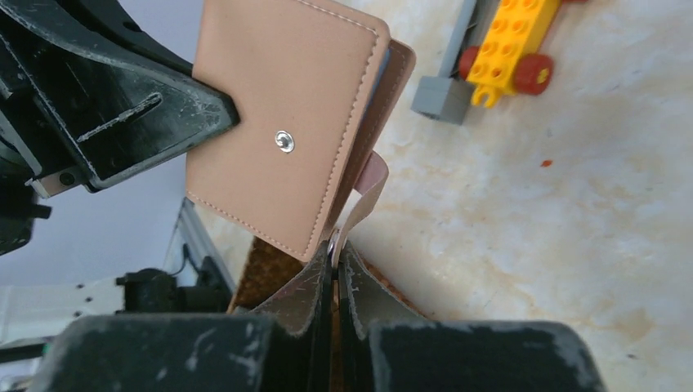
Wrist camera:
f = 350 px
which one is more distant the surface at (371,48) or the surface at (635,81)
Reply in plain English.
The surface at (635,81) lies farther out.
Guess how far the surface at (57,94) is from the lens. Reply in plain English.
Roughly 154 millimetres.
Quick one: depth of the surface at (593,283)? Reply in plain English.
Its depth is about 211 millimetres.
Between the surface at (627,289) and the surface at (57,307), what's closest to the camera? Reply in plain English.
I'd say the surface at (627,289).
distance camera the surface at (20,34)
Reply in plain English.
About 147 millimetres.
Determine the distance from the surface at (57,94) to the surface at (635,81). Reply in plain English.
306 millimetres
